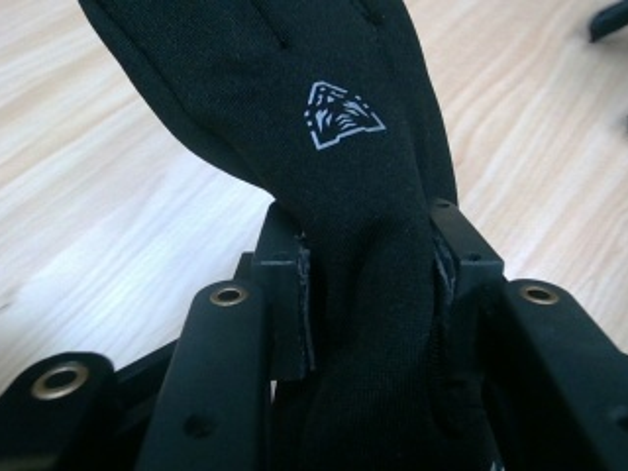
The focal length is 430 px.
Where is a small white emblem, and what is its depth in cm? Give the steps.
Pixel: (342, 116)
Edges: (305, 120), (364, 101)
Size in pixels = √((364 − 305)² + (120 − 101)²) = 62 px
Actual size ≈ 1.4 cm
Distance from the camera = focal length × actual size / size in pixels = 430 × 1.4 / 62 = 9.7 cm
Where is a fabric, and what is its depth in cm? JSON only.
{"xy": [346, 197], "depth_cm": 9.1}
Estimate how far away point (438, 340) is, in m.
0.09
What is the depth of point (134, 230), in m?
0.23
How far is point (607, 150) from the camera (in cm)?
30.1
